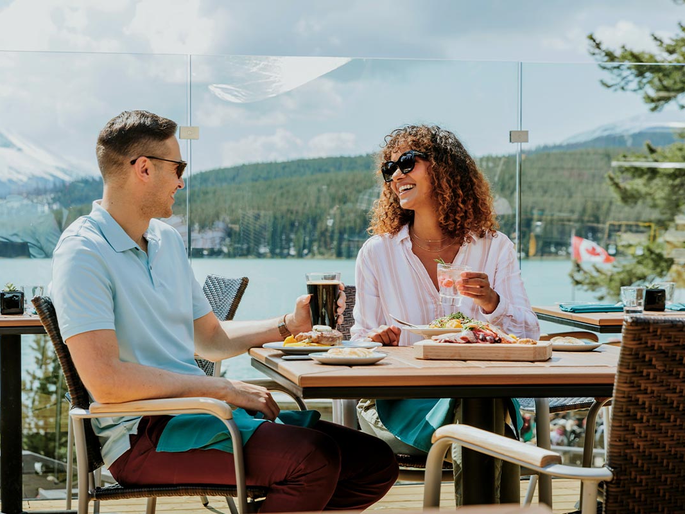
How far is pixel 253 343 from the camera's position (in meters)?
2.80

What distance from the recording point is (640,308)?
136 inches

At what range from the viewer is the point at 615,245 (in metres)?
5.40

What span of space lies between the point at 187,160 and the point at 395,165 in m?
1.99

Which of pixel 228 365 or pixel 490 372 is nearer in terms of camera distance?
pixel 490 372

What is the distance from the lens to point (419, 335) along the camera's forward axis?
3018 millimetres

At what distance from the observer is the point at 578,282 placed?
17.5 ft

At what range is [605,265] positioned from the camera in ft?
17.7

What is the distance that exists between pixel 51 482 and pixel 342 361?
3290mm

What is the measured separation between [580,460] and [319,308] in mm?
3224

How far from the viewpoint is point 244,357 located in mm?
5274

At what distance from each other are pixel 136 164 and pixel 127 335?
457 mm

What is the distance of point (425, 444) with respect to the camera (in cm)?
269

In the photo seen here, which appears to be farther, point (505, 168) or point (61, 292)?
point (505, 168)

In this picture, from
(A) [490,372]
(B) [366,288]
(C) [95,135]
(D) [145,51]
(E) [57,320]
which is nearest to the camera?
(A) [490,372]

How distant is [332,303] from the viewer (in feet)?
8.10

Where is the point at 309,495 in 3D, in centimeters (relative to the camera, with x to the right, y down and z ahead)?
(-8, 56, 218)

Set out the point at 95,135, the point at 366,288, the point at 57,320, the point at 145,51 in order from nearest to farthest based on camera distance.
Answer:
the point at 57,320 → the point at 366,288 → the point at 95,135 → the point at 145,51

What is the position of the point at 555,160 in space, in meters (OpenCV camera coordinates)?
(1.23, -0.56, 5.28)

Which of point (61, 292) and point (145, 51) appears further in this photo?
point (145, 51)

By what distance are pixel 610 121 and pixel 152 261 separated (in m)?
3.73

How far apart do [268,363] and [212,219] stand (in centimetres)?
294

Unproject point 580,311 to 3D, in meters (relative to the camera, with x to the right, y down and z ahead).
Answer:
(1.12, 0.26, 4.29)
